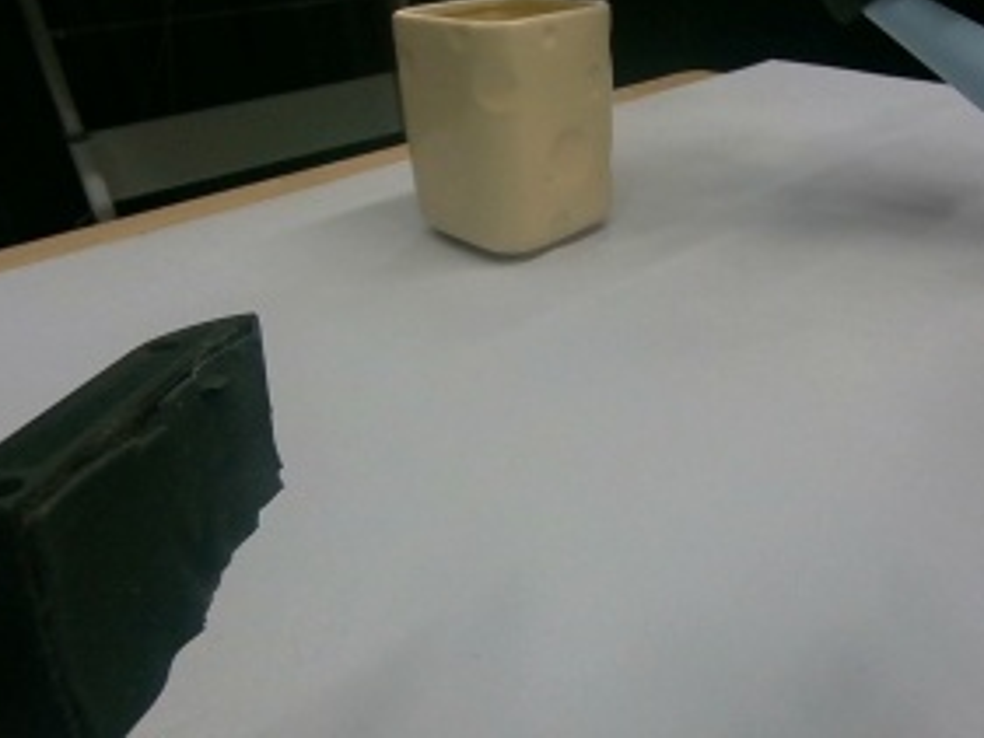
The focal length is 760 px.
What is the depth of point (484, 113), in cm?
33.8
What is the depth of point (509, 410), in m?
0.268
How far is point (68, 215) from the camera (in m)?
1.557
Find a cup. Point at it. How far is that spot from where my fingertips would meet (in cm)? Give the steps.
Where the fingertips would meet: pixel (639, 369), depth: about 11.4 cm
Cup: pixel (506, 54), depth: about 32.5 cm
Forward = object depth - fingertip depth = 32.5 - 11.4 = 21.1 cm
Right of the fingertips: about -3.9 cm
Down from the fingertips: about -12.1 cm
Distance = sqrt(forward^2 + right^2 + down^2) = sqrt(21.1^2 + (-3.9)^2 + (-12.1)^2) = 24.6 cm
